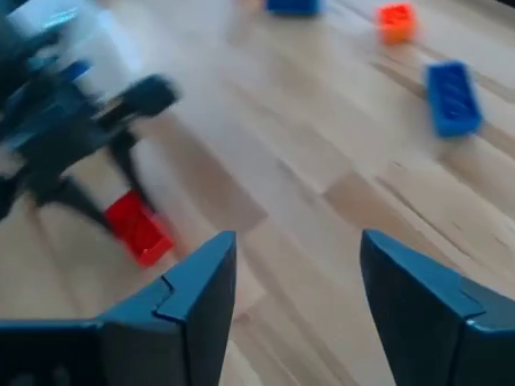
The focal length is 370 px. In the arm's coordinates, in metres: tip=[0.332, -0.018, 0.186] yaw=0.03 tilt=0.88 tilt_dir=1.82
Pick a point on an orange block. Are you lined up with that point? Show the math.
Orange block: at (395, 21)
Going straight down, the gripper lands at: (348, 326)
Offset right in the image ≈ 0.076 m
Offset up in the image ≈ 0.280 m
Image right, in the arm's axes = (cos(yaw), sin(yaw)) = (cos(0.03), sin(0.03)) = (1.000, 0.030)
Image up, in the arm's axes = (-sin(yaw), cos(yaw)) = (-0.030, 1.000)
Move = offset right * image right + offset up * image up = 0.076 * (1.000, 0.030) + 0.280 * (-0.030, 1.000) = (0.068, 0.282) m
New position = tip + move = (0.332, -0.018) + (0.068, 0.282) = (0.400, 0.264) m
Length of the move = sqrt(0.068^2 + 0.282^2) = 0.290 m
Lined up (within 0.02 m)? 0.290 >= 0.02, so no
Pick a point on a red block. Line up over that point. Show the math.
Red block: at (135, 222)
Going straight down, the gripper lands at: (348, 326)
Offset right in the image ≈ -0.176 m
Offset up in the image ≈ 0.088 m
Image right, in the arm's axes = (cos(yaw), sin(yaw)) = (cos(0.03), sin(0.03)) = (1.000, 0.030)
Image up, in the arm's axes = (-sin(yaw), cos(yaw)) = (-0.030, 1.000)
Move = offset right * image right + offset up * image up = -0.176 * (1.000, 0.030) + 0.088 * (-0.030, 1.000) = (-0.179, 0.083) m
New position = tip + move = (0.332, -0.018) + (-0.179, 0.083) = (0.153, 0.065) m
Length of the move = sqrt((-0.179)^2 + 0.083^2) = 0.197 m
Lined up to begin with (within 0.02 m)? 0.197 >= 0.02, so no
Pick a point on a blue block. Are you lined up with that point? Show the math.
Blue block: at (451, 98)
Going straight down, the gripper lands at: (348, 326)
Offset right in the image ≈ 0.106 m
Offset up in the image ≈ 0.178 m
Image right, in the arm's axes = (cos(yaw), sin(yaw)) = (cos(0.03), sin(0.03)) = (1.000, 0.030)
Image up, in the arm's axes = (-sin(yaw), cos(yaw)) = (-0.030, 1.000)
Move = offset right * image right + offset up * image up = 0.106 * (1.000, 0.030) + 0.178 * (-0.030, 1.000) = (0.101, 0.181) m
New position = tip + move = (0.332, -0.018) + (0.101, 0.181) = (0.433, 0.163) m
Length of the move = sqrt(0.101^2 + 0.181^2) = 0.207 m
Lined up (within 0.02 m)? 0.207 >= 0.02, so no
